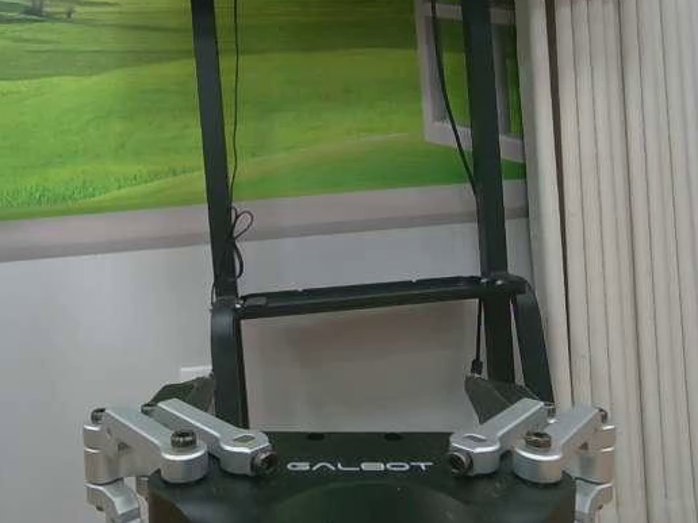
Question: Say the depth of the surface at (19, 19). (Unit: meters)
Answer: Roughly 1.023m from the viewpoint.

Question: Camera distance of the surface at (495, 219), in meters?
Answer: 1.025m.

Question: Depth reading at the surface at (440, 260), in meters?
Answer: Somewhere near 1.129m.

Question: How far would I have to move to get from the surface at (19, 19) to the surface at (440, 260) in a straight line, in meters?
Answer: They're about 0.991m apart.

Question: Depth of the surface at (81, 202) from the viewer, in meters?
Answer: Looks like 1.049m.

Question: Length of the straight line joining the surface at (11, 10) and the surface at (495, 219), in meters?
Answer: About 1.051m apart.

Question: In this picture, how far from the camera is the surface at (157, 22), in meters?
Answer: 1.051m from the camera.

